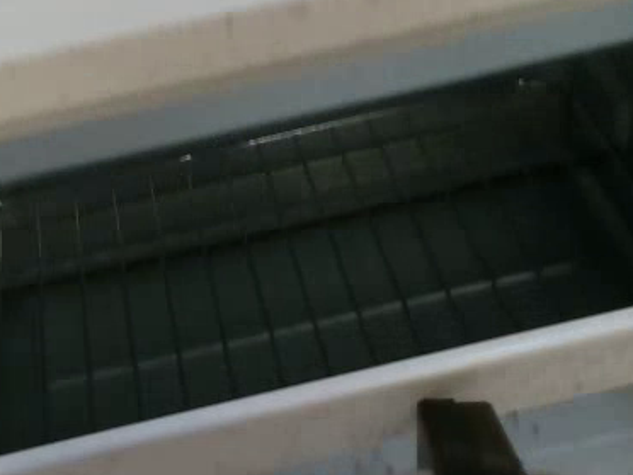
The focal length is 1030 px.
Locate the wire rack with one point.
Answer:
[291,276]

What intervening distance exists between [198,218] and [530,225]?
177 millimetres

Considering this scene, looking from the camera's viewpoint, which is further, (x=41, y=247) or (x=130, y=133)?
(x=41, y=247)

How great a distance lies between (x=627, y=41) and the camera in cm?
26.3

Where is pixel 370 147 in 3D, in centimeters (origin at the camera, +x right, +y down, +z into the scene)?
(3.0, -5.1, 58.8)

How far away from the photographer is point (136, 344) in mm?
501

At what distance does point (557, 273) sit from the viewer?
505 mm

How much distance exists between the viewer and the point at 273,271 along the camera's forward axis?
0.53 metres

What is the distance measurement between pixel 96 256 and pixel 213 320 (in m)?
0.09

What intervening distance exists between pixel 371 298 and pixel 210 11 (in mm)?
290

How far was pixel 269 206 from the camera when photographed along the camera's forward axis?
1.853ft

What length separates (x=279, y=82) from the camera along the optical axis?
0.25 m

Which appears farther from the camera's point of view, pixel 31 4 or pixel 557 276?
pixel 557 276

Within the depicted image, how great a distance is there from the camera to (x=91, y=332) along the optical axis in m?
0.51

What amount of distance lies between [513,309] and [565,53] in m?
0.25

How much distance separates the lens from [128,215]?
1.873 ft

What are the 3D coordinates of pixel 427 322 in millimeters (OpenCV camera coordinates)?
(53, 41, 493)
